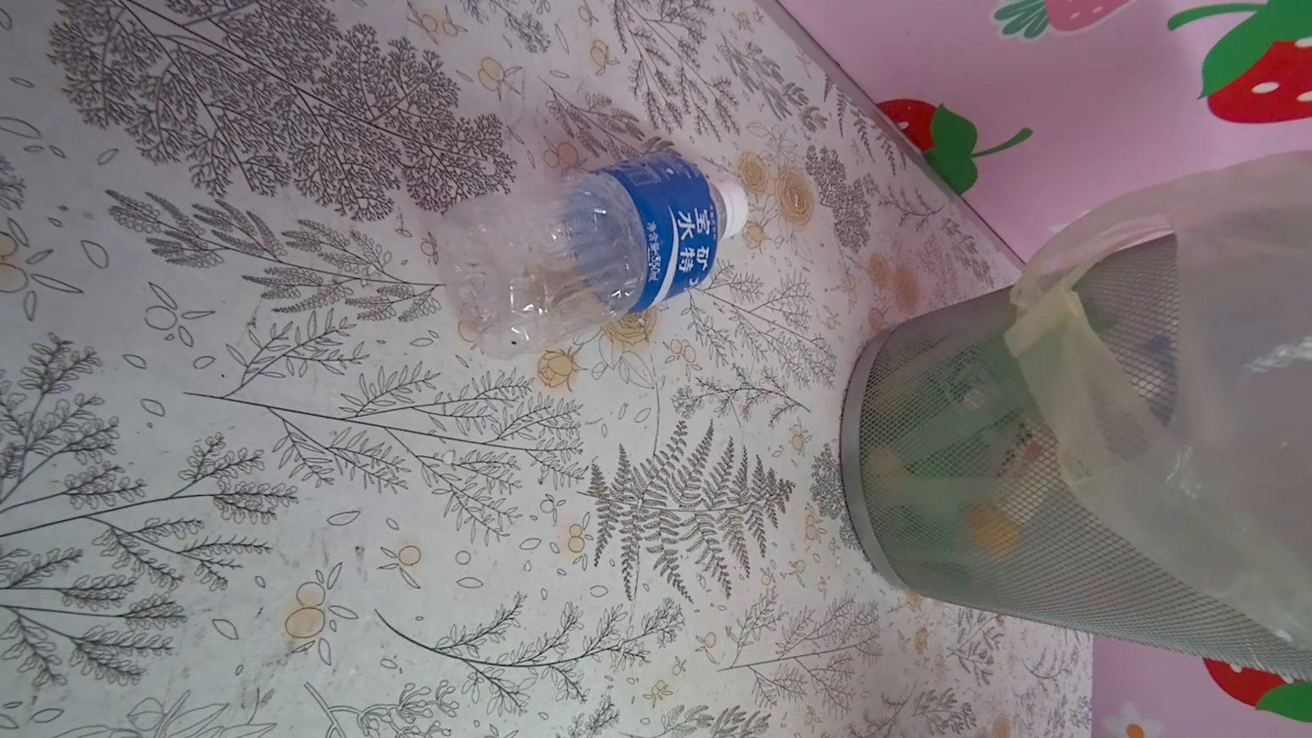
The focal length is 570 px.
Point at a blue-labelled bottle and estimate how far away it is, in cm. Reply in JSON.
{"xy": [567, 256], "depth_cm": 26.5}
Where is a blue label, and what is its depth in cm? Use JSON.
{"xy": [669, 189], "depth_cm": 26.2}
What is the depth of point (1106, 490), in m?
0.263
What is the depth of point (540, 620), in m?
0.279
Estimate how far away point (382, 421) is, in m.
0.241
